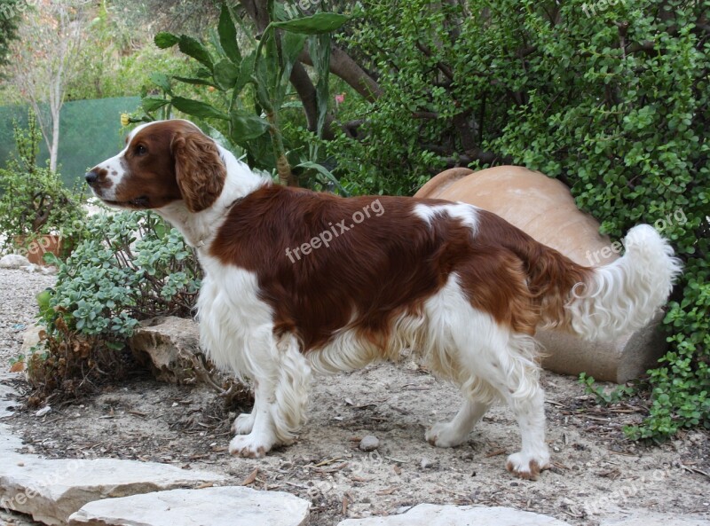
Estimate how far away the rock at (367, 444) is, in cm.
367.2
